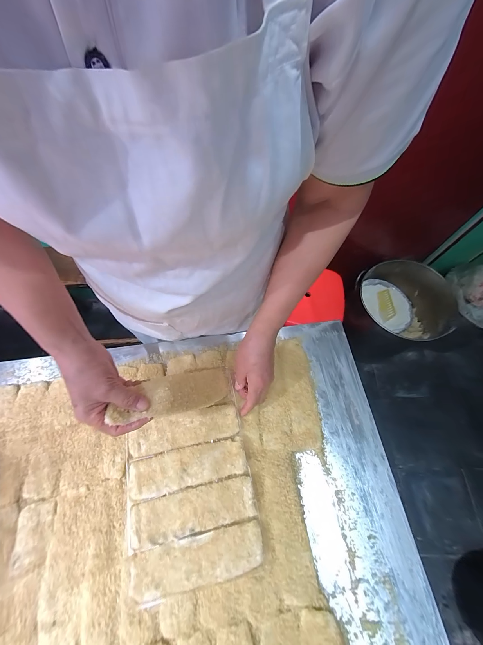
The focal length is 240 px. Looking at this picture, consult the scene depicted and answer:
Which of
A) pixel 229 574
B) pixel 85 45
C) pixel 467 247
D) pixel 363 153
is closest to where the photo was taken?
pixel 85 45

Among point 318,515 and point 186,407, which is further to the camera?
point 318,515

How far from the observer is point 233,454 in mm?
413

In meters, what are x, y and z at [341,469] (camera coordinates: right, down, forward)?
(0.177, 0.258, 0.426)

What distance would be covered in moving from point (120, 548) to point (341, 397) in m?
0.446

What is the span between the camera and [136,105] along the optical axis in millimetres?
125

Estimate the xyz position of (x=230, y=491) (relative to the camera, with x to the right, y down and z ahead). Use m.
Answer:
(-0.018, 0.274, 0.393)

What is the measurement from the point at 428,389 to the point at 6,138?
66.61 inches

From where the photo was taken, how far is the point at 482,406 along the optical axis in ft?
4.448

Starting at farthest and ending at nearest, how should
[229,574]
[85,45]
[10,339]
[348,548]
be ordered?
1. [10,339]
2. [348,548]
3. [229,574]
4. [85,45]

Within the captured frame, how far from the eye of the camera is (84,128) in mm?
137

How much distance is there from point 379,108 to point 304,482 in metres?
0.498

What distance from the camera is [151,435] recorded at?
0.428m

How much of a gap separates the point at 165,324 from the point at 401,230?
112.0 cm

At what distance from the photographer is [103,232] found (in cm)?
17.8

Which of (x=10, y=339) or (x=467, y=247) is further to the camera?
(x=10, y=339)

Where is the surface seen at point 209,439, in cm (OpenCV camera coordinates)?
(-5.7, 20.5, 42.5)

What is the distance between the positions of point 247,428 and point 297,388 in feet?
0.398

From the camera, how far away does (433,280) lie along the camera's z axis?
1.135 metres

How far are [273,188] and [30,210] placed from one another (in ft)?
0.545

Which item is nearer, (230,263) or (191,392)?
(230,263)

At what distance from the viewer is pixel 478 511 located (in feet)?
3.582

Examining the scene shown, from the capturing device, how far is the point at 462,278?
3.767 feet
